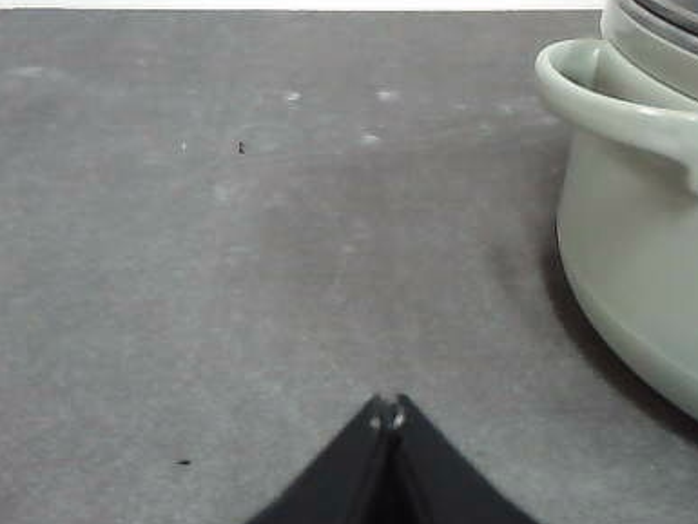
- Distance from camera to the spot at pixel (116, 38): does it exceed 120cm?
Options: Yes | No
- No
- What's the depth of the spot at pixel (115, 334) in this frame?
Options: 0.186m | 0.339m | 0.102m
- 0.339m
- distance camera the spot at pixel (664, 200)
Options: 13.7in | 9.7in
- 9.7in
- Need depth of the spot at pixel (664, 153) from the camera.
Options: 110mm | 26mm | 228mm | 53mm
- 228mm
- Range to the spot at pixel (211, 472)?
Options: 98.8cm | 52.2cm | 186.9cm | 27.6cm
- 27.6cm
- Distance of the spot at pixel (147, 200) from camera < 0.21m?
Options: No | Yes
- No
